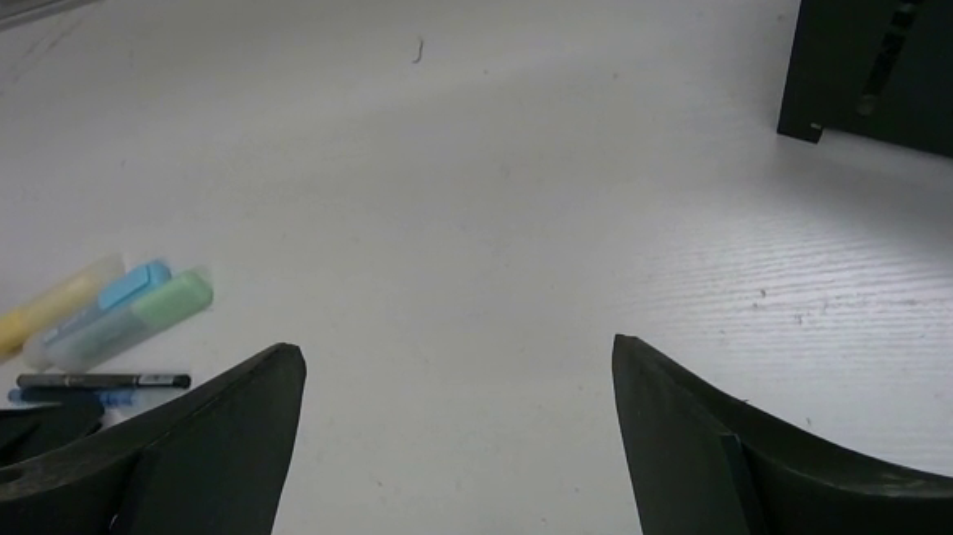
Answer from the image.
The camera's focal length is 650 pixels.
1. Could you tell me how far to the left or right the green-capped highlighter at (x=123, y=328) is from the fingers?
21.4 cm left
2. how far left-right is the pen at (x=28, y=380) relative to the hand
29.2 cm left
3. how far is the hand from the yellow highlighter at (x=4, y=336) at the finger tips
About 42.0 cm
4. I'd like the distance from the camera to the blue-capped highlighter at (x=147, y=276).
About 39.9 cm
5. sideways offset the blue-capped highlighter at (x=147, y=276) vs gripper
20.1 cm left
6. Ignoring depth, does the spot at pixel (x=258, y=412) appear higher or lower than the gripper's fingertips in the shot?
Lower
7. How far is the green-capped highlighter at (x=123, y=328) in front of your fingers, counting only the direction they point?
About 14.7 cm
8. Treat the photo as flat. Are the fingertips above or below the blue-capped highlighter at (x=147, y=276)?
Below
